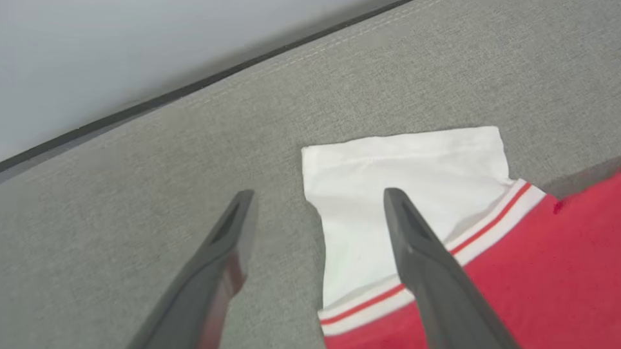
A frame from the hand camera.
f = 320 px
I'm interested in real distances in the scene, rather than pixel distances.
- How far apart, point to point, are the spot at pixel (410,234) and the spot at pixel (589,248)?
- ~23.5 cm
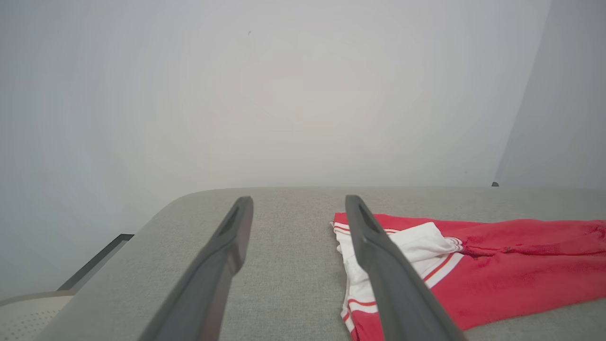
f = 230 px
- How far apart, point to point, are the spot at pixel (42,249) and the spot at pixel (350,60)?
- ~106.3 cm
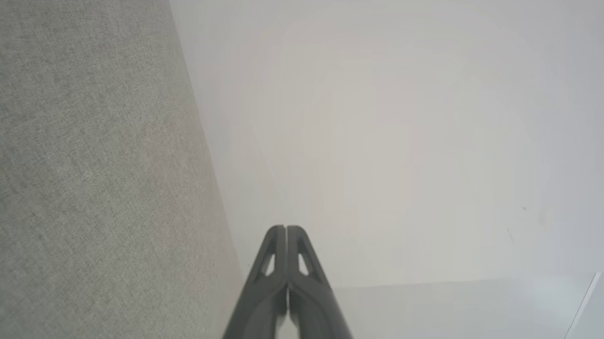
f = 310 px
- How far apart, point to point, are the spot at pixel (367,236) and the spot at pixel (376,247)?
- ~4.2 cm
